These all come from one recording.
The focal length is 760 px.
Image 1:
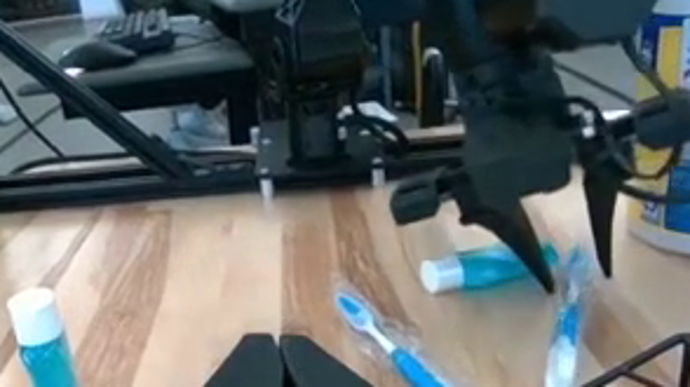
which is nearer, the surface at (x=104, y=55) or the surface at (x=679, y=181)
the surface at (x=679, y=181)
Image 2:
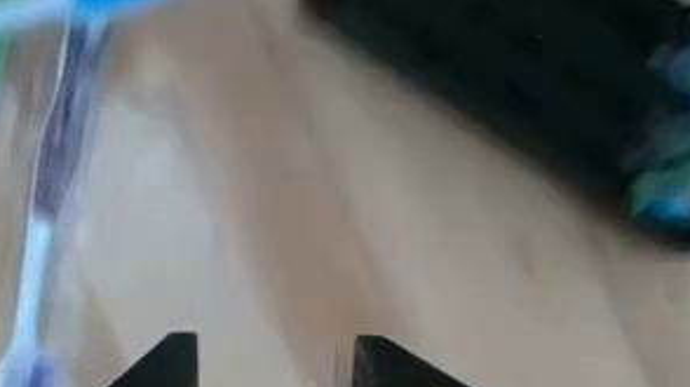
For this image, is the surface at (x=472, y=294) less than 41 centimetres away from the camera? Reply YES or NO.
YES
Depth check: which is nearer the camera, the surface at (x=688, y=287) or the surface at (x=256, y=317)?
the surface at (x=256, y=317)
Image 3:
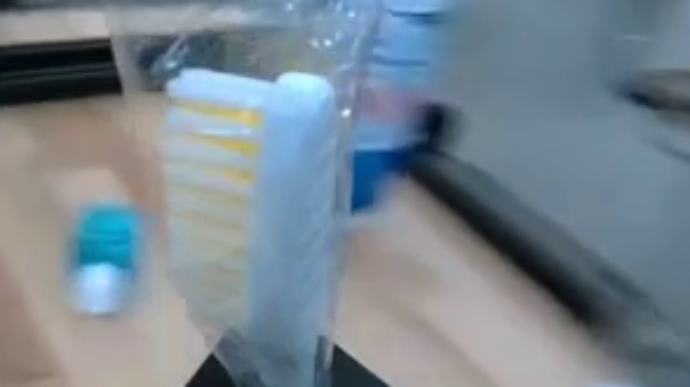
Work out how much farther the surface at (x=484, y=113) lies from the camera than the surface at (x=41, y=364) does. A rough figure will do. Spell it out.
two hundred seventy-one centimetres
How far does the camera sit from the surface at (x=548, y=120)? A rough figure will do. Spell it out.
three hundred sixteen centimetres
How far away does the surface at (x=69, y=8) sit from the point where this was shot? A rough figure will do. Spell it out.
seventy-six centimetres
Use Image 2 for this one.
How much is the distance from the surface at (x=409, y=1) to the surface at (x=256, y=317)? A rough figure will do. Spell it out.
ten centimetres
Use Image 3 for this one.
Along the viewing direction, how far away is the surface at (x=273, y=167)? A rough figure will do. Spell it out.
eight centimetres
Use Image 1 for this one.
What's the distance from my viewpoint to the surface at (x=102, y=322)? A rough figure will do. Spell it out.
fifty-one centimetres
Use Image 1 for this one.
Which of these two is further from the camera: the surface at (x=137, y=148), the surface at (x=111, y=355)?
the surface at (x=137, y=148)
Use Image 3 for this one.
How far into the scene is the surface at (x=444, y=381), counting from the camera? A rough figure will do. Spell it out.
forty-five centimetres
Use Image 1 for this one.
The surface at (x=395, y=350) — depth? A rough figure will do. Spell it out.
forty-five centimetres
